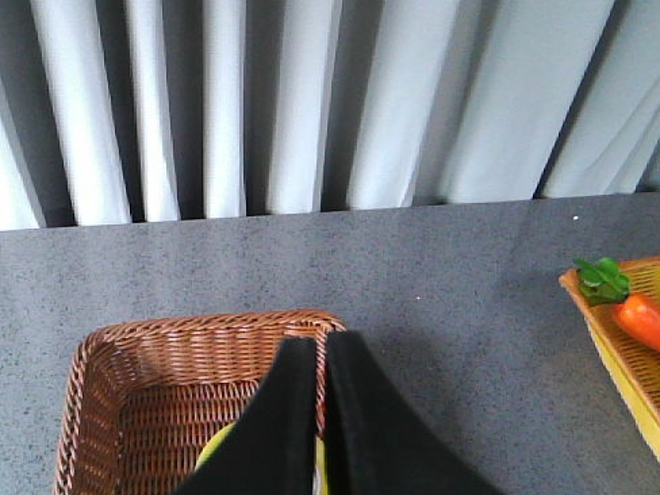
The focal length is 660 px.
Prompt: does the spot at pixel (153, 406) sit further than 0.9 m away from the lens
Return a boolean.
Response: false

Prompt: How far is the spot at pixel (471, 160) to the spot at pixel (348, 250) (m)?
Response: about 0.201 m

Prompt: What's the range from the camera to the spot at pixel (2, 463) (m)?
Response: about 0.577 m

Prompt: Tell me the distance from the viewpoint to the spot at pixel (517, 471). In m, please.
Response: about 0.617 m

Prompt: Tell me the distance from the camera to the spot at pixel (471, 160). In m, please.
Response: about 0.843 m

